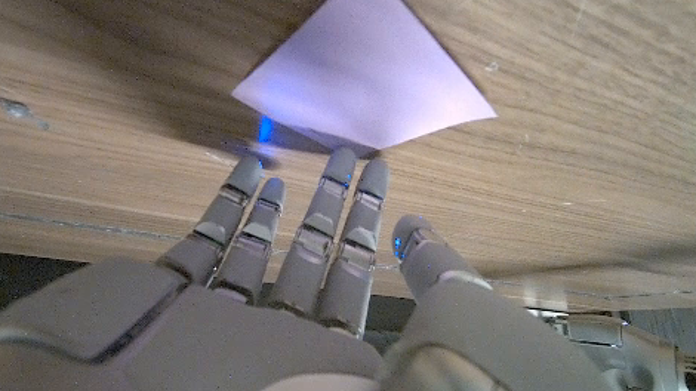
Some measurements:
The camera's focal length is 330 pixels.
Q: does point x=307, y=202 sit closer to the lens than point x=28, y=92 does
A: Nope.
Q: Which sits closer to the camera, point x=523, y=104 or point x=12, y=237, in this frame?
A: Point x=523, y=104.
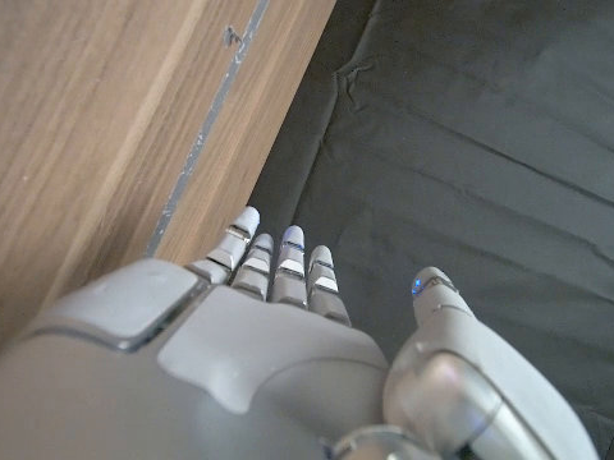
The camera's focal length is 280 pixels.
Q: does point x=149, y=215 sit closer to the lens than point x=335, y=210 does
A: Yep.
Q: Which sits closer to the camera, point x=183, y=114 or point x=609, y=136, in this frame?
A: Point x=183, y=114.
